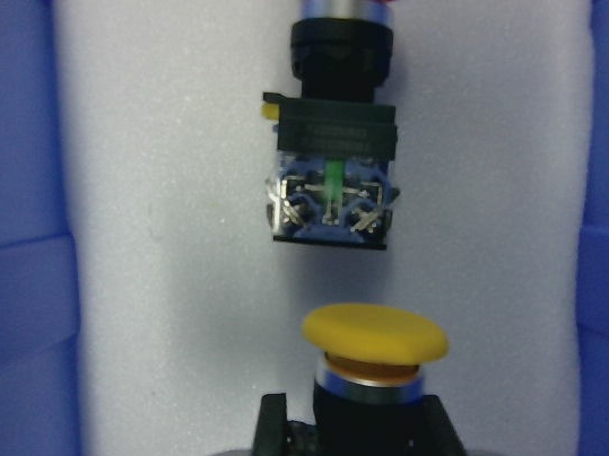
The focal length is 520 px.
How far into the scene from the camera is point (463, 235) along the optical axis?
6.90 inches

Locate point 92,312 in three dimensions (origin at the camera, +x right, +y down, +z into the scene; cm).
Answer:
(-7.1, 2.8, 17.7)

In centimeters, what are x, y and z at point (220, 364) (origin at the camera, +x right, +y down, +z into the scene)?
(-2.9, 4.6, 17.9)

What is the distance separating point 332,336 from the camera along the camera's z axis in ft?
0.432

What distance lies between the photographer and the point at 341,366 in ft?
0.429

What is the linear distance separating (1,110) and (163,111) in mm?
46

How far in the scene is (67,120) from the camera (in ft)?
0.565

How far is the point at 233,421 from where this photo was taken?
0.180 metres

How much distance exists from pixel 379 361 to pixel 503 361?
0.075m

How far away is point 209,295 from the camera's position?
6.97 inches

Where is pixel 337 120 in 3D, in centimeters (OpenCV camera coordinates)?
(0.9, -2.9, 14.2)

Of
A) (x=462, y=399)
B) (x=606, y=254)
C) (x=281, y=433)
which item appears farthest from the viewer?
(x=462, y=399)

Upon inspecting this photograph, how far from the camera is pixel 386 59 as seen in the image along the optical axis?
145 mm

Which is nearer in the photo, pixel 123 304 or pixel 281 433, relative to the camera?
pixel 281 433

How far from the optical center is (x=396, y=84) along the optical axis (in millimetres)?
172

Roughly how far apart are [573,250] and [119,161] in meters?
0.154

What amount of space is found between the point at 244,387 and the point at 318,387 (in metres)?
0.054

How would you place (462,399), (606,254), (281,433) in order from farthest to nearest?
(462,399), (606,254), (281,433)

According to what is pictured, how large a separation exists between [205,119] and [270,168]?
0.027m

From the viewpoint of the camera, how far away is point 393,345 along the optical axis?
0.125 m

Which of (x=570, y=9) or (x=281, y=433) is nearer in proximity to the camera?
(x=281, y=433)

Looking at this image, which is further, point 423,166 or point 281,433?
point 423,166

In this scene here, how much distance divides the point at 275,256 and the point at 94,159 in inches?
2.64
